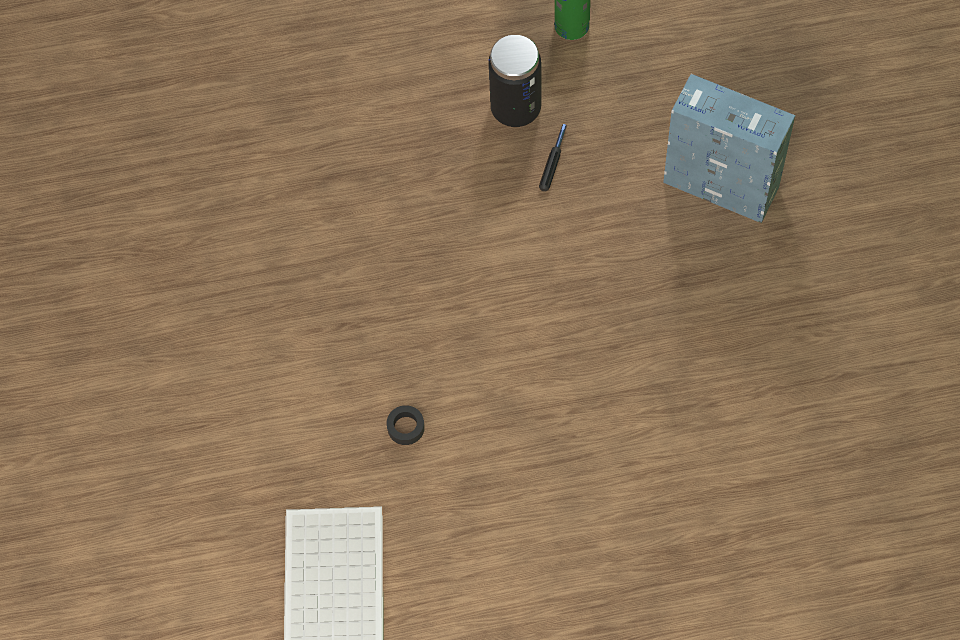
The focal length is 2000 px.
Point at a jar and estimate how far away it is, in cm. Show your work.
Location: (515, 80)
Opposite edges: (489, 80), (540, 80)
Span in the image = 540 − 489 = 51 px
Real span ≈ 7.2 cm
Depth = focal length × real span ÷ span in the image = 2000 × 7.2 ÷ 51 = 282.4 cm
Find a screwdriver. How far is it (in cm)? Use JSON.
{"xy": [552, 162], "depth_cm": 289.9}
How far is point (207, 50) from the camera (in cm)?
301.3
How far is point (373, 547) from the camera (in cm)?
266.2
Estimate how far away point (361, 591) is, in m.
2.641
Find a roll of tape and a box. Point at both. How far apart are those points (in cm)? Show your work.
Roll of tape: at (401, 414), depth ≈ 274.6 cm
Box: at (727, 147), depth ≈ 272.6 cm
Difference in the image plane ≈ 57.6 cm
Depth difference = 274.6 − 272.6 = 2.0 cm
Straight-line distance = √(difference in the image plane² + depth difference²) = √(57.6² + 2.0²) = 57.6 cm
